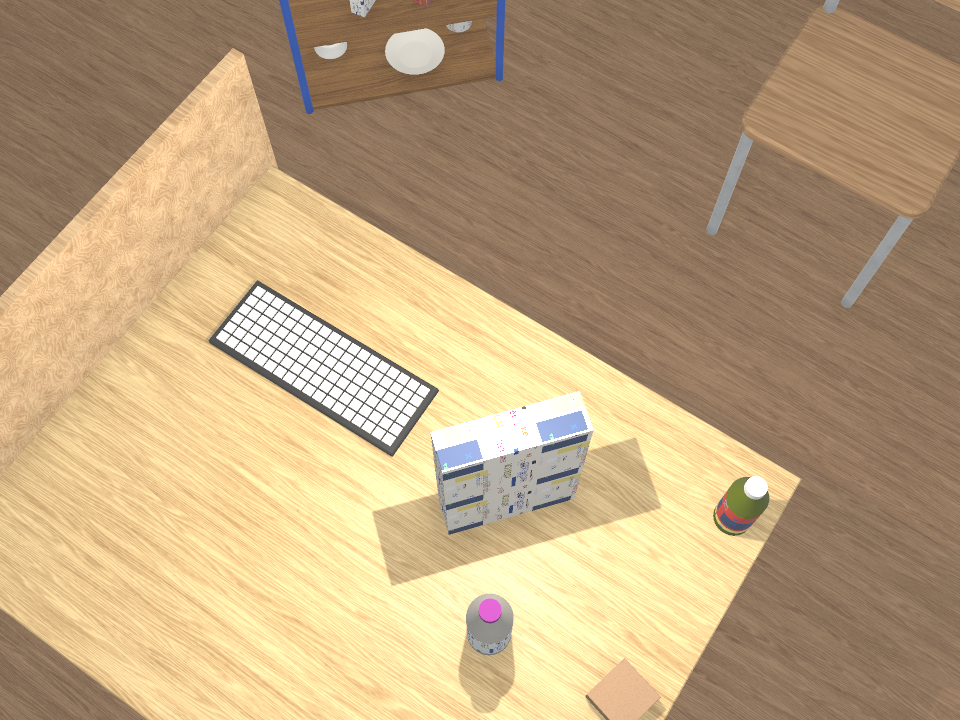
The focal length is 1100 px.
Tell me the distance between the camera and the bottle at 741,505.
(A) 4.9 m
(B) 1.5 m
(C) 2.8 m
B
What distance separates the box at 623,694 from the camera?
(A) 3.1 m
(B) 1.5 m
B
Depth check: which is nearer the camera, the spot at pixel 725,517 or the spot at pixel 236,222?
(A) the spot at pixel 236,222
(B) the spot at pixel 725,517
B
How far away does the spot at pixel 361,375 sit from the point where this was shot?
(A) 1.7 m
(B) 0.9 m
A
